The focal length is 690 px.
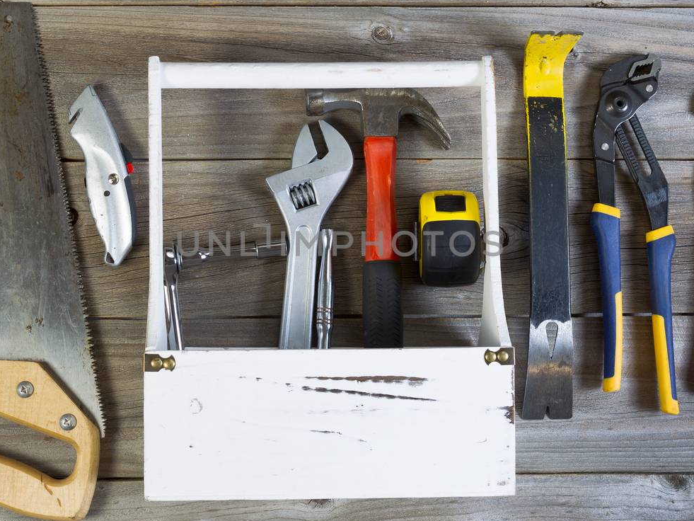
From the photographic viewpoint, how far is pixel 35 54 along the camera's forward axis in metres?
0.86

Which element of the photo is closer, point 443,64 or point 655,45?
point 443,64

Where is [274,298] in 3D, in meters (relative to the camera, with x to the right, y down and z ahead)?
(-0.09, 0.05, 0.87)

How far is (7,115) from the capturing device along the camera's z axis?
2.80ft

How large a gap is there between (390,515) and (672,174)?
22.4 inches

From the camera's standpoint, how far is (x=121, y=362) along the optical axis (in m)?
0.87

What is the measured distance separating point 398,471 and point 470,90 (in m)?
0.48

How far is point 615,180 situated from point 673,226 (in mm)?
102

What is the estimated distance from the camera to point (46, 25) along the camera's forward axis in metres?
0.87

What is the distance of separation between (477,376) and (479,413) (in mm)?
39

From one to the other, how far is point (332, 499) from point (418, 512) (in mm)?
116

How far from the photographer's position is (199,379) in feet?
2.32

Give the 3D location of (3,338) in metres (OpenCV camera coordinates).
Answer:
(-0.42, 0.10, 0.83)

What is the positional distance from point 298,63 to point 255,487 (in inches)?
18.0

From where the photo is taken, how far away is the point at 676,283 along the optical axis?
0.89 metres

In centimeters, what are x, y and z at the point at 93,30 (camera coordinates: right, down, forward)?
(-33, -30, 87)

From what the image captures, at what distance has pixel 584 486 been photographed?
2.93 ft

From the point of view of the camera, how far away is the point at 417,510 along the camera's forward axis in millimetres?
887

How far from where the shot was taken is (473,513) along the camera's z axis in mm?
888
